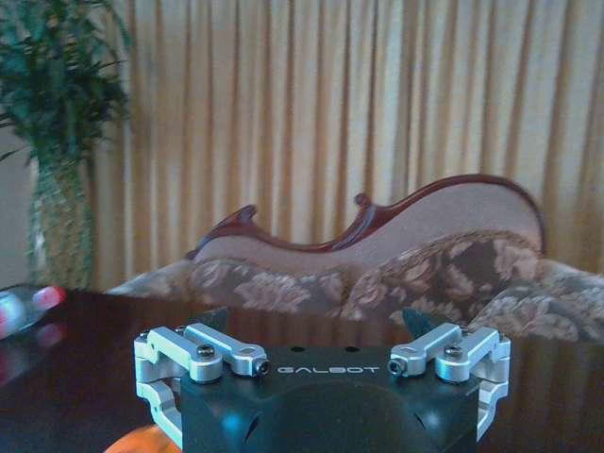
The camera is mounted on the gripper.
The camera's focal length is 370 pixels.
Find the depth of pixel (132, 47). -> 2.40 metres
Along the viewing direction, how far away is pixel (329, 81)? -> 2.21 metres
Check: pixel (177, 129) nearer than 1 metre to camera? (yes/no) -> No
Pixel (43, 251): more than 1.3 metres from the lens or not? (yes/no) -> Yes
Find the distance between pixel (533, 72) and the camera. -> 2.02 metres
